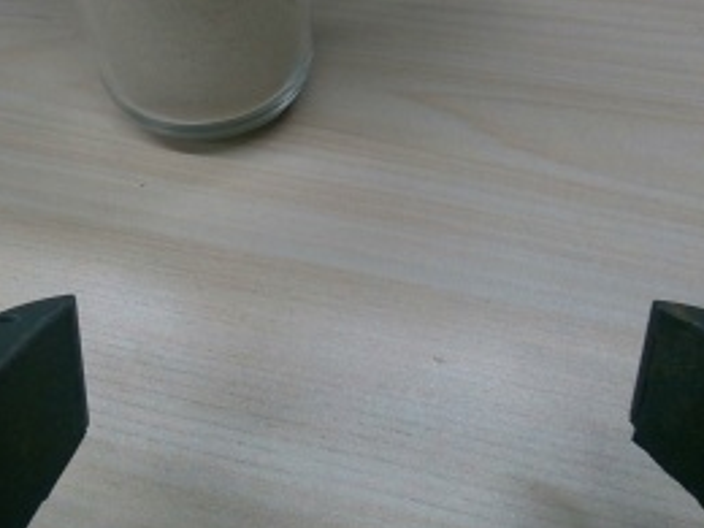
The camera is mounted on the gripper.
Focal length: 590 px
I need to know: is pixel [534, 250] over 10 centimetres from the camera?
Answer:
Yes
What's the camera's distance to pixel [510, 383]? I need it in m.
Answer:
0.183 metres
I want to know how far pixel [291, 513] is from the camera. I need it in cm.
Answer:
15.7 centimetres
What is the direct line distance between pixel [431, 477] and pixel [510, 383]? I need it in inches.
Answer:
1.6 inches
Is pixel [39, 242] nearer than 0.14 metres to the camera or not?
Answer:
No
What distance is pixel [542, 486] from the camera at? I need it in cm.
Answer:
16.4 centimetres
